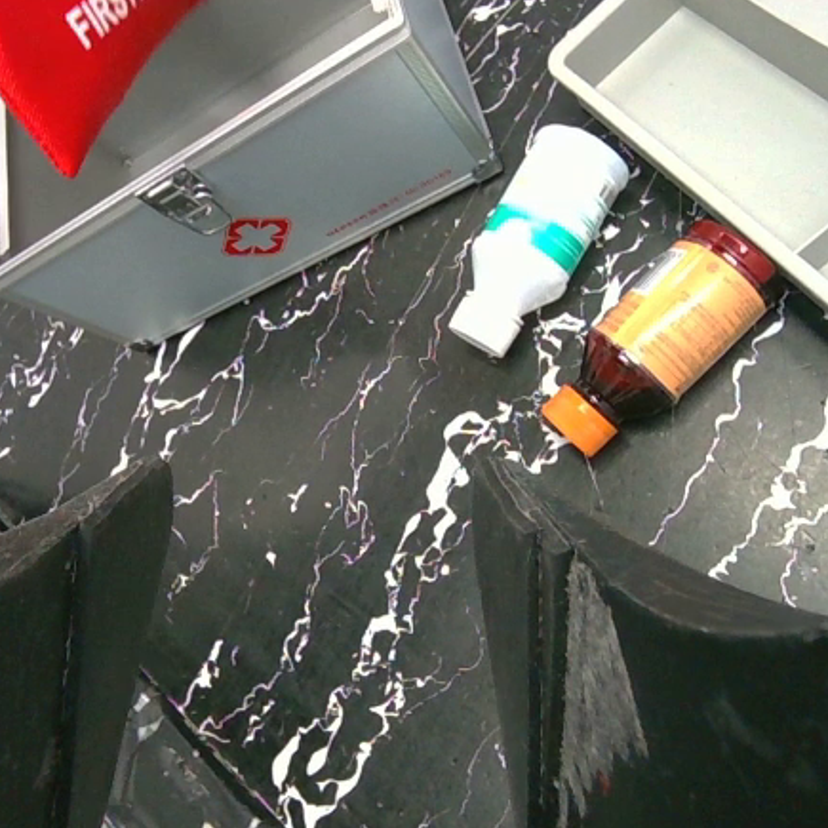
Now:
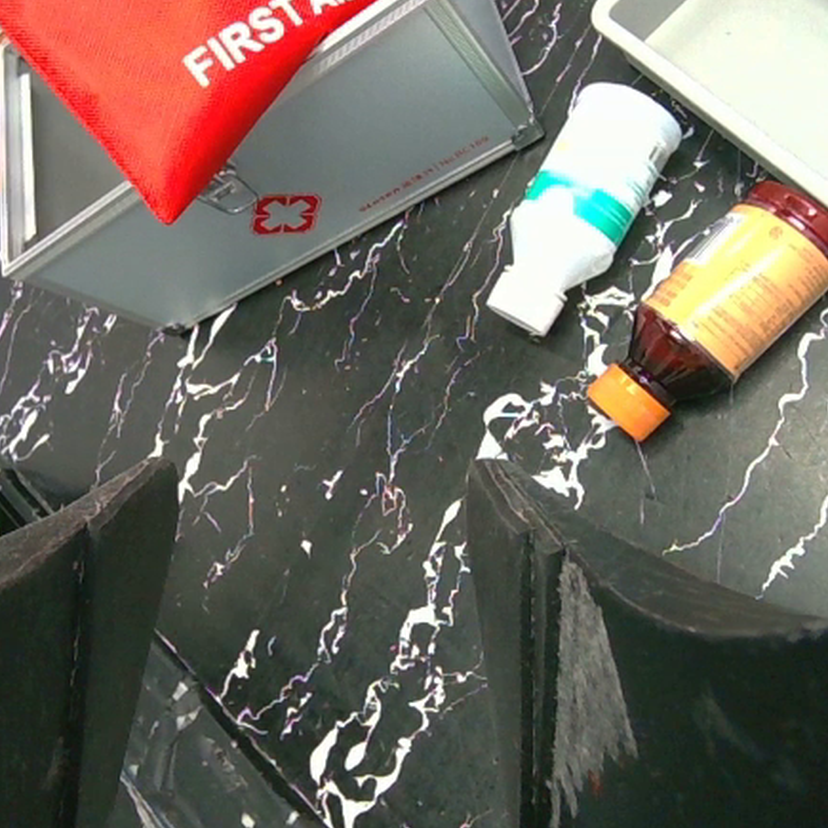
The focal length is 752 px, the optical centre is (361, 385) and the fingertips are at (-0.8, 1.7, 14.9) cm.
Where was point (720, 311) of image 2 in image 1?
[662, 337]
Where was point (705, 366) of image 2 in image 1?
[649, 387]
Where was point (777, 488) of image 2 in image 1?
[713, 500]
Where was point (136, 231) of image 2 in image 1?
[111, 249]
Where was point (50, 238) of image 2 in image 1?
[25, 254]
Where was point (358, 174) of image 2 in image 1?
[328, 200]
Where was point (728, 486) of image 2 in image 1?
[669, 499]
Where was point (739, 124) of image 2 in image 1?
[680, 167]
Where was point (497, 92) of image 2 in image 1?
[460, 128]
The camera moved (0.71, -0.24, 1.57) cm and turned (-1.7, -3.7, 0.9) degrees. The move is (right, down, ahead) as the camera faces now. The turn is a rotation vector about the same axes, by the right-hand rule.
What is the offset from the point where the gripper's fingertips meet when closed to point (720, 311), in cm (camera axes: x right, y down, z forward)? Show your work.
Match in image 1: (662, 337)
Lens distortion: small
Without the rotation = (662, 337) rotated by (1.7, 3.7, -0.9) degrees = (720, 308)
Parallax in y = 308 − 311 = -3 px, too small to triangulate
Depth by eye ≈ 25.7 cm
Right of the camera = (x − centre x) × depth ÷ focal length = (720 − 361) × 25.7 ÷ 752 = 12.3 cm
Down from the camera = (y − centre y) × depth ÷ focal length = (311 − 385) × 25.7 ÷ 752 = -2.5 cm
From the fingertips = (right, down, depth) − fingertips = (12.3, -2.5, 25.7) − (-0.8, 1.7, 14.9) = (13.1, -4.2, 10.8) cm
If I closed now, would that point be between the fingertips? no
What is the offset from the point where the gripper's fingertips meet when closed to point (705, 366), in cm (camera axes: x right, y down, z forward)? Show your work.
Match in image 1: (649, 387)
Lens distortion: small
Without the rotation = (649, 387) rotated by (1.7, 3.7, -0.9) degrees = (706, 359)
Parallax in y = 359 − 366 = -7 px, too small to triangulate
Depth by eye ≈ 26.2 cm
Right of the camera = (x − centre x) × depth ÷ focal length = (705 − 361) × 26.2 ÷ 752 = 12.0 cm
Down from the camera = (y − centre y) × depth ÷ focal length = (366 − 385) × 26.2 ÷ 752 = -0.7 cm
From the fingertips = (right, down, depth) − fingertips = (12.0, -0.7, 26.2) − (-0.8, 1.7, 14.9) = (12.8, -2.4, 11.3) cm
If I closed now, would that point be between the fingertips? no
